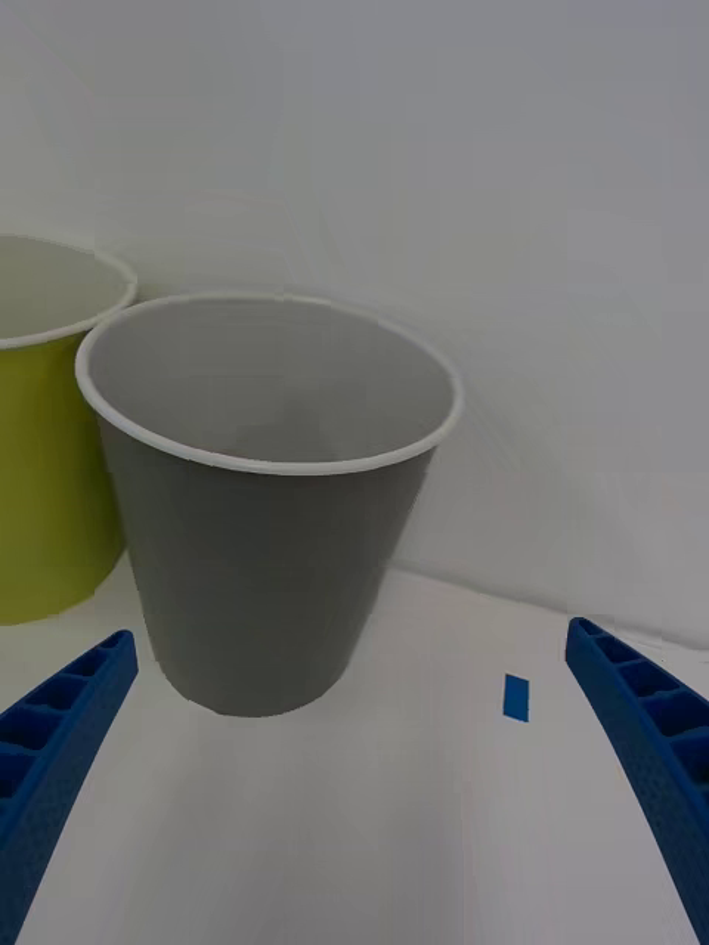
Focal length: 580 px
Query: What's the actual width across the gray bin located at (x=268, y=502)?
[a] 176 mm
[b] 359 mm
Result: a
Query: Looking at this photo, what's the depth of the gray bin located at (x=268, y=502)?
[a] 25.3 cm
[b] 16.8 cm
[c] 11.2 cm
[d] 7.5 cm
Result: a
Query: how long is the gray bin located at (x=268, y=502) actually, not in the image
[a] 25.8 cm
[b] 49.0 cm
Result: a
